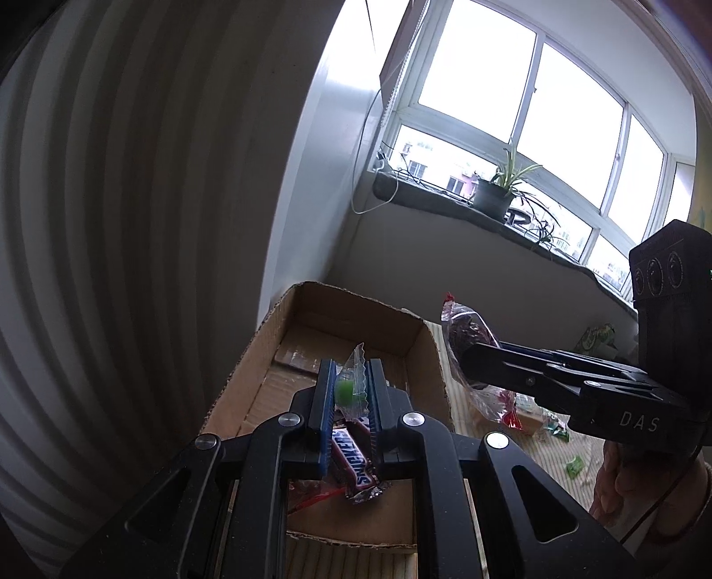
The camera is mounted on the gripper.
How far is the spot at (169,258) from where the picture was taken? Round it. ~20 cm
need distance the spot at (399,149) to the spot at (169,258)
Round it. ~147 cm
camera to the spot at (394,247) distance pls
Round it. ~82 cm
